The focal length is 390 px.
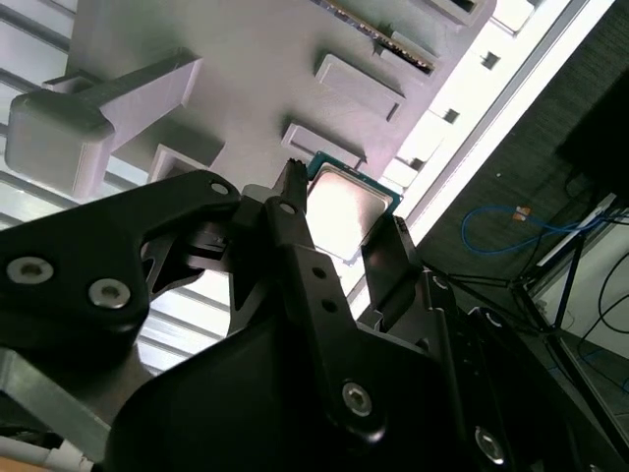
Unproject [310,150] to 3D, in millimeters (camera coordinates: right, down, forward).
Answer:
(-2, -56, 262)

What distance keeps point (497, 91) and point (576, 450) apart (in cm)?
23.5

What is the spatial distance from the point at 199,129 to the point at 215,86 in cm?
3.2

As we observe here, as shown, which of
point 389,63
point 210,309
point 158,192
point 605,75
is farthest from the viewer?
point 605,75

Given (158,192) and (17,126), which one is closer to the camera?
(158,192)

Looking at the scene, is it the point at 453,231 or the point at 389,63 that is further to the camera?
the point at 453,231

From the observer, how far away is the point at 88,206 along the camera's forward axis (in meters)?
0.08

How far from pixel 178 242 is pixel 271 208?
0.03m

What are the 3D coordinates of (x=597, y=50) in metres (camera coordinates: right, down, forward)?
(0.726, -0.469, 0.985)

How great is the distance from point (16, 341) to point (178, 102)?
0.22 metres

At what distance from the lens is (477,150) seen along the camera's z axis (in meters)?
0.28

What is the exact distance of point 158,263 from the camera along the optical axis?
95 millimetres

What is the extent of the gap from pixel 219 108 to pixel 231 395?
0.23 meters

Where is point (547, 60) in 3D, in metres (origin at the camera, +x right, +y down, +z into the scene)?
(0.148, -0.110, 0.243)

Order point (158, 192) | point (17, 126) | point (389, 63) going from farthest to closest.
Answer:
point (389, 63)
point (17, 126)
point (158, 192)

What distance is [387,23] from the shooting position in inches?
9.04

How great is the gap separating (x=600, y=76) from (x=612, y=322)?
811mm

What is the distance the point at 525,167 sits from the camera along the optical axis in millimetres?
1165

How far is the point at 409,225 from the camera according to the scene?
309 mm

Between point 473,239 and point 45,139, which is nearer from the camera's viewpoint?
point 45,139

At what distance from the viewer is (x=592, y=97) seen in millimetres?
1047

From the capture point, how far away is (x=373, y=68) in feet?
0.79

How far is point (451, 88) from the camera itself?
0.25 m
